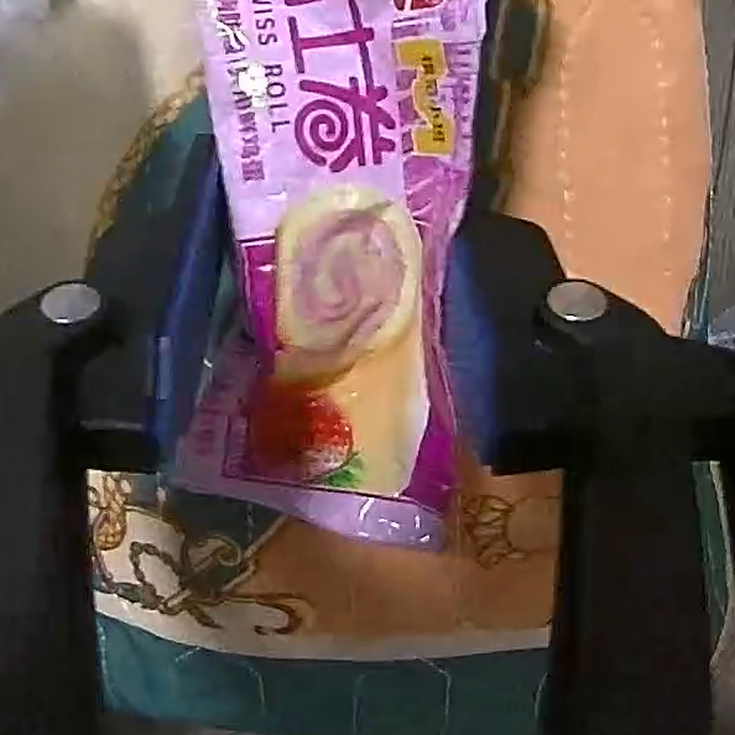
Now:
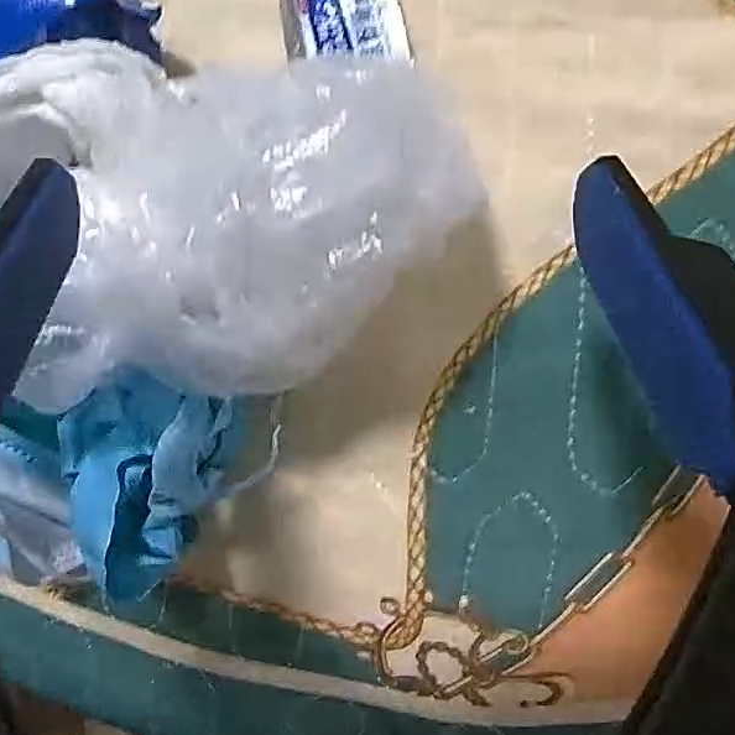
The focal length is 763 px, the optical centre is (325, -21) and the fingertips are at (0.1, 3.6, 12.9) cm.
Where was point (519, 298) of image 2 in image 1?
[171, 111]
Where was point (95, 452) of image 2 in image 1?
out of view
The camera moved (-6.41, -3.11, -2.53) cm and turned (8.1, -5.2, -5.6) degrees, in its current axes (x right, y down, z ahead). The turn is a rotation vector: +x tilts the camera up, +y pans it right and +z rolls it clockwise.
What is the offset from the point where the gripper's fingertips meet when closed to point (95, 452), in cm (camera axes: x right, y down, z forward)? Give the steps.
In image 1: out of view, so can't triangulate
Depth ≈ 14.0 cm
Right of the camera ≈ -5.1 cm
Down from the camera ≈ 10.5 cm
Offset = (right, down, depth) − fingertips = (-5.1, 10.5, 14.0) − (0.1, 3.6, 12.9) = (-5.2, 6.9, 1.1) cm
Would closing now pinch that exact spot? no
